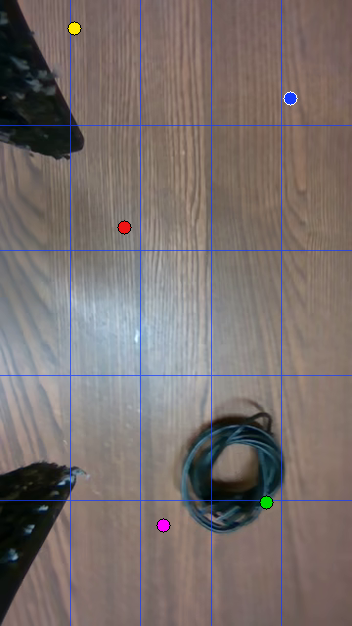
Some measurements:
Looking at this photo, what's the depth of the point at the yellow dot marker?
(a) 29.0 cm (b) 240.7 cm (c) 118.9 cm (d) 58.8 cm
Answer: a
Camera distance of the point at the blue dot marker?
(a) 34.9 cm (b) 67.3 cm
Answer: a
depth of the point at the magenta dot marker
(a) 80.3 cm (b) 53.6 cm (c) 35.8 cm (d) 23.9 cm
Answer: c
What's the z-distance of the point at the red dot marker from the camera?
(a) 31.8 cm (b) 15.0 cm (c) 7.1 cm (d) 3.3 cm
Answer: a
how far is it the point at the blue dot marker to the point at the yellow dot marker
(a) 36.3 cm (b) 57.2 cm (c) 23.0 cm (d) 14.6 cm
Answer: c
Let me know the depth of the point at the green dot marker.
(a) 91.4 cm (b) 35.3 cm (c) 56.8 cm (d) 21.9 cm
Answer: b
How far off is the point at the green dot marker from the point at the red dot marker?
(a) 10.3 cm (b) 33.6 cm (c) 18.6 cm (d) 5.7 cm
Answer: b
